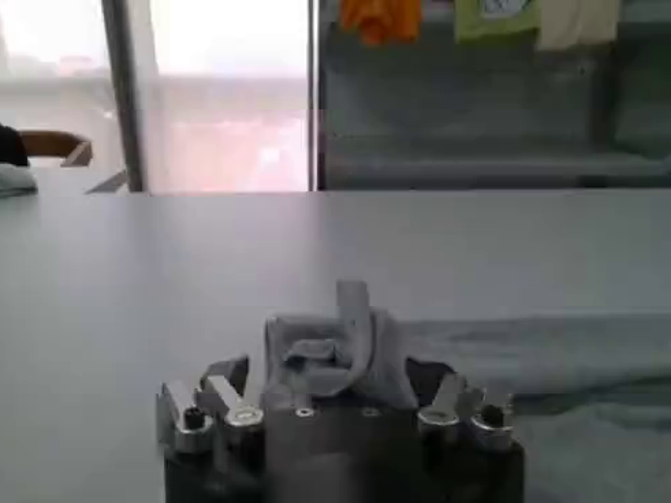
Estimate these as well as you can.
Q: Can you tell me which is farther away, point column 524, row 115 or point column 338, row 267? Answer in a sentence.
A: Out of point column 524, row 115 and point column 338, row 267, the one further from the camera is point column 524, row 115.
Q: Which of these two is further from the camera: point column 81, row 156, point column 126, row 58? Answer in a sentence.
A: Looking at point column 81, row 156 and point column 126, row 58, the one further back is point column 126, row 58.
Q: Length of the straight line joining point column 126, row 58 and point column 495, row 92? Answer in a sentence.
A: Taking depth into account, point column 126, row 58 and point column 495, row 92 are 129 cm apart.
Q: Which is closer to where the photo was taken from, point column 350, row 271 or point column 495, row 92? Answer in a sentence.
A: Between point column 350, row 271 and point column 495, row 92, the one more in the foreground is point column 350, row 271.
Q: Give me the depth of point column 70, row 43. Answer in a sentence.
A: Seen from the camera, point column 70, row 43 lies at a depth of 157 cm.
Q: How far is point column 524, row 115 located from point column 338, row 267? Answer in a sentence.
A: Point column 524, row 115 and point column 338, row 267 sit about 137 cm from each other.
